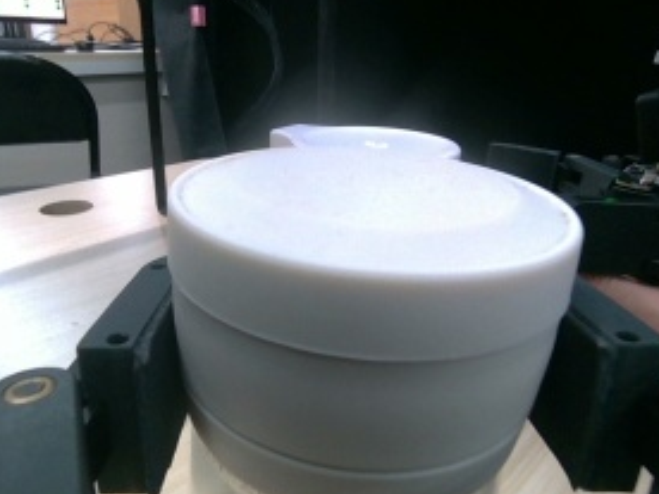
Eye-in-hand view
How far off is the point at (402,285) from whoever took this picture?
Approximately 2.3 inches.
How long would a straight line from the point at (189,313) to the point at (65,273) be?
Approximately 15.4 inches.
Give me the range from the camera to the point at (189,313).
It's 2.8 inches away.
